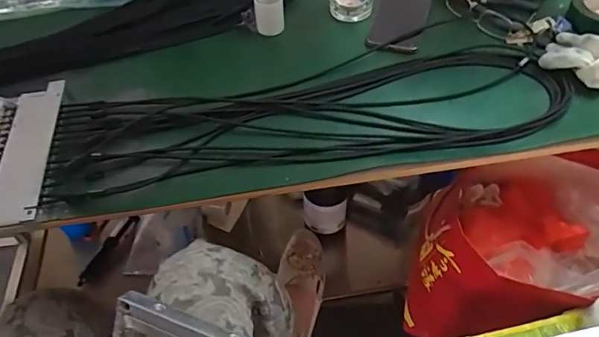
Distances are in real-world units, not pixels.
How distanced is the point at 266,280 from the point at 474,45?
42.9 cm

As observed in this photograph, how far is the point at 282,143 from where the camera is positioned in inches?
22.29

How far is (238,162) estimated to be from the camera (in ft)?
1.804

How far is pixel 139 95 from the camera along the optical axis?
0.606 m

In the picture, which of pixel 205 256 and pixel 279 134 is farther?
pixel 279 134

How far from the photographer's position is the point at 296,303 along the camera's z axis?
2.721ft

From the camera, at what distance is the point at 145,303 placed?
1.243 feet

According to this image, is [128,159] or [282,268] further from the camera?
[282,268]

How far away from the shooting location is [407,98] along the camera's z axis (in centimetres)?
60.4

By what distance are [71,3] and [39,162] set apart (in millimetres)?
335

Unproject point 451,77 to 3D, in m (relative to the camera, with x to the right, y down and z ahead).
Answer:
(0.205, -0.123, 0.627)

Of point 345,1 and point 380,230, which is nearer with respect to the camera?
point 345,1

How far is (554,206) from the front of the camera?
71.5cm

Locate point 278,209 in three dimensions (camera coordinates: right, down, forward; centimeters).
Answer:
(-4.6, 9.0, 101.8)

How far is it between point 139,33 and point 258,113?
0.235 metres

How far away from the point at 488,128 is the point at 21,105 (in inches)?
23.11

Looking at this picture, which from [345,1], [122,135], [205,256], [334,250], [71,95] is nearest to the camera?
[205,256]

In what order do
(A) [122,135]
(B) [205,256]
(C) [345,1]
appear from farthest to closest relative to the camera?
(C) [345,1] > (A) [122,135] > (B) [205,256]

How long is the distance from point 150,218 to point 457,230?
1.964ft

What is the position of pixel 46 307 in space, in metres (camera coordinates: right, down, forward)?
(-0.351, 0.193, 0.647)

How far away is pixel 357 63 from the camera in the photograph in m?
0.645

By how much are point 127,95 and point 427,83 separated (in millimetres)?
395

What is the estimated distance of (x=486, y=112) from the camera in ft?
1.887
